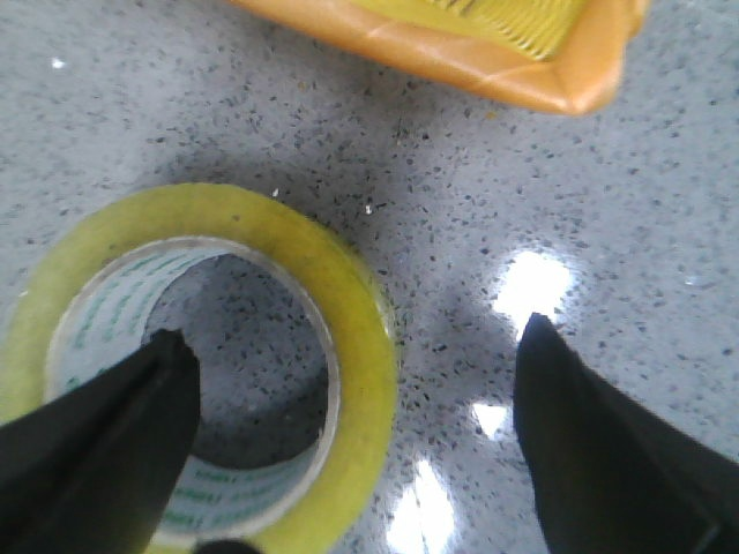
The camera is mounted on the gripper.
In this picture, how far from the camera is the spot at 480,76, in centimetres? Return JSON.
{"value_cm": 13.2}
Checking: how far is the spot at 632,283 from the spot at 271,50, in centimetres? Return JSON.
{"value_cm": 15.0}
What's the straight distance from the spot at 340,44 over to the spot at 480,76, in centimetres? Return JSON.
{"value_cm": 3.6}
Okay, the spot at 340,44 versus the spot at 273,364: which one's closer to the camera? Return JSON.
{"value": "spot at 340,44"}
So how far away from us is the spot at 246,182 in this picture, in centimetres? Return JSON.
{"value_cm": 20.5}
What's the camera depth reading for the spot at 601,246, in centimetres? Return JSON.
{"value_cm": 19.3}
